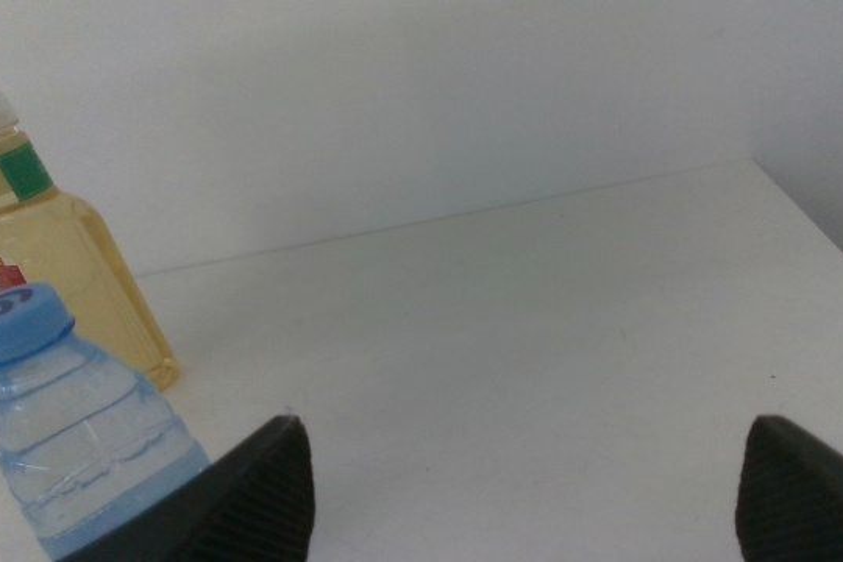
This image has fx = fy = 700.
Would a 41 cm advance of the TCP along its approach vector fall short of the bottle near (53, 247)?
no

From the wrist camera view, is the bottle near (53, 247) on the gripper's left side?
yes

